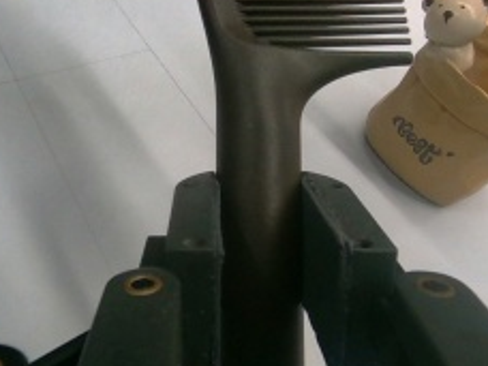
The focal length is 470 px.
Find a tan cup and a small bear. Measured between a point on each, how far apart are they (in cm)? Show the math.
Tan cup: pixel (456, 120), depth ≈ 23.7 cm
Small bear: pixel (456, 11), depth ≈ 22.0 cm
Offset across the image ≈ 5.0 cm
Depth offset = 23.7 - 22.0 = 1.7 cm
Straight-line distance = √(offset across the image² + depth offset²) = √(5.0² + 1.7²) = 5.3 cm
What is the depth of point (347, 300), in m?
0.069
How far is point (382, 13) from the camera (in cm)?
9.1
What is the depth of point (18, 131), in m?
0.263
